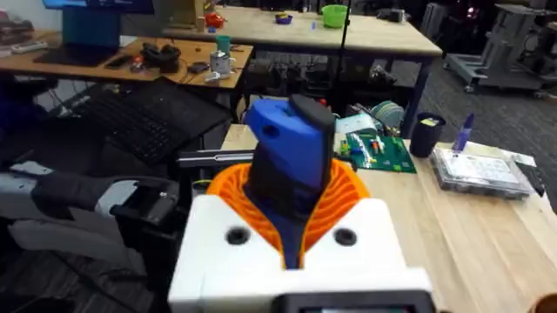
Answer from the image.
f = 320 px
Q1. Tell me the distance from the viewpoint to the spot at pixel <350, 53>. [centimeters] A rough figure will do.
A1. 215 centimeters

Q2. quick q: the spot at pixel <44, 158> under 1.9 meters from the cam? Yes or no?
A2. Yes

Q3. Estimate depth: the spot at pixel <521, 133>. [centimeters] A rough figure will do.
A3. 278 centimeters

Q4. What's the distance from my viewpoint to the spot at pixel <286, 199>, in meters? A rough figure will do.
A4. 0.16 meters

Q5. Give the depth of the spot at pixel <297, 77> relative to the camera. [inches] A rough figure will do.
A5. 119 inches

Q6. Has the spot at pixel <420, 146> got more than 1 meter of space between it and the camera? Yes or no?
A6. No

